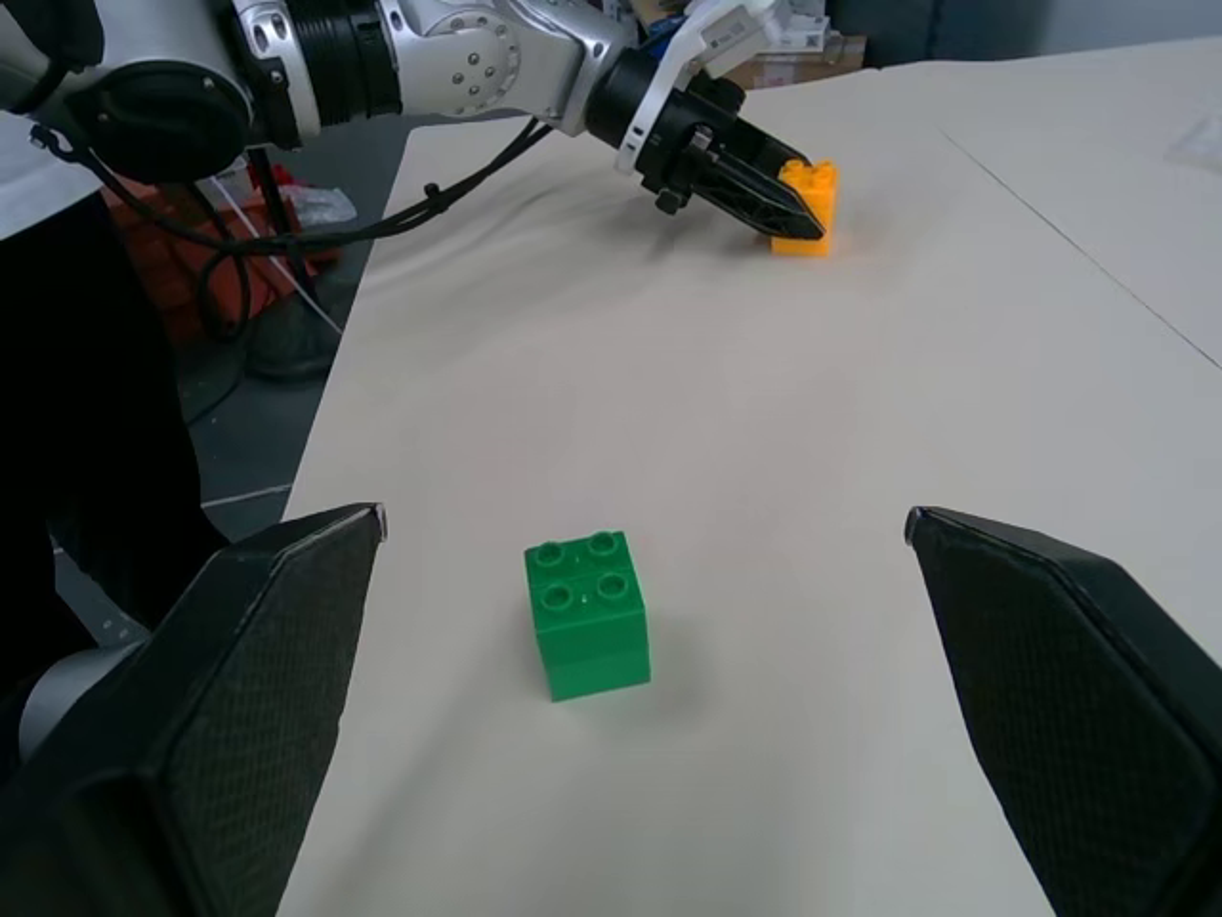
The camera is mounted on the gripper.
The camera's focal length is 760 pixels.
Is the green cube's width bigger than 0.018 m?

Yes.

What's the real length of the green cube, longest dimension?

~0.045 m.

